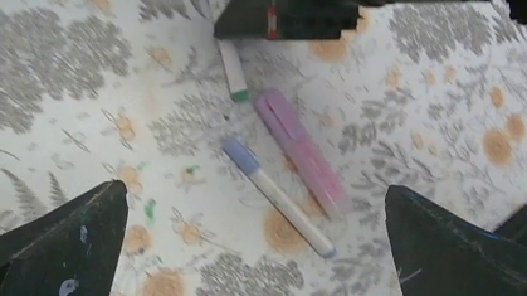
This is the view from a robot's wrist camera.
1. gripper to the white pen at pixel (237, 150): go left or go right?
Left
2. How far must you still advance to be level with the white pen at pixel (237, 150)?
148 millimeters
